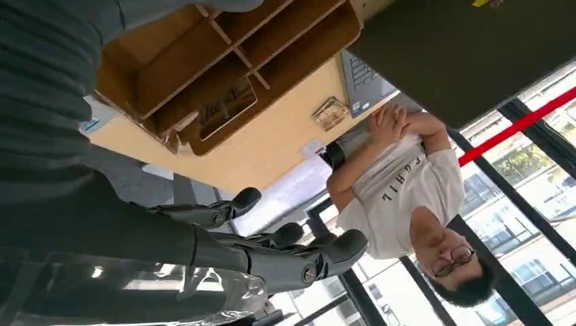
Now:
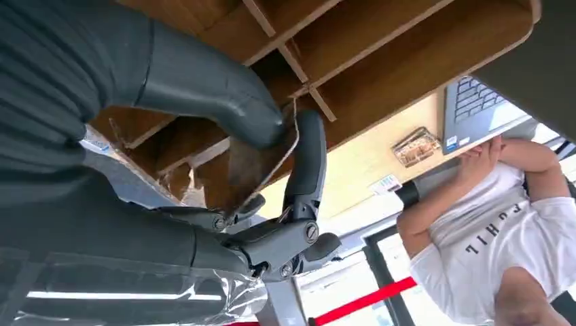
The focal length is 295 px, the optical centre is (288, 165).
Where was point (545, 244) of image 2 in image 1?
[438, 186]
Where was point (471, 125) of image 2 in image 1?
[368, 92]
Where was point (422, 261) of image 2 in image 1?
[349, 212]
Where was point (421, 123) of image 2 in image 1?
[331, 94]
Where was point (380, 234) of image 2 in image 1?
[319, 207]
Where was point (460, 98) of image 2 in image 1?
[354, 71]
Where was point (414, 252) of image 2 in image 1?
[342, 206]
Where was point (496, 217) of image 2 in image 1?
[403, 169]
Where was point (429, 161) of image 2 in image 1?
[343, 124]
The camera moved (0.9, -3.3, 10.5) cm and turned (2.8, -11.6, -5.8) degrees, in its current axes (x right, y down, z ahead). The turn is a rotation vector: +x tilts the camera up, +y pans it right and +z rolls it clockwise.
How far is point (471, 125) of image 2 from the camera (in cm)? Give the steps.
Same point in image 1: (368, 92)
Lens distortion: small
Corrected for the turn = (368, 92) rotated by (-2.8, 11.6, 5.8) degrees = (442, 114)
Disparity in x = 442 − 471 = -29 px
Pixels from centre = 442 − 288 = 154 px
Depth = (focal length × move right − pixels from centre × move ahead) ÷ disparity = (295 × 0.9 − 154 × 10.5) ÷ (-29) = (265.5 − 1617) ÷ (-29) = -1351.5 ÷ (-29) = 46.6 cm
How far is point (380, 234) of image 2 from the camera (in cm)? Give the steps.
Same point in image 1: (319, 207)
Lens distortion: small
Corrected for the turn = (319, 207) rotated by (-2.8, 11.6, 5.8) degrees = (377, 230)
Disparity in y = 230 − 234 = -4 px, too small to triangulate
Depth ≈ 345.1 cm
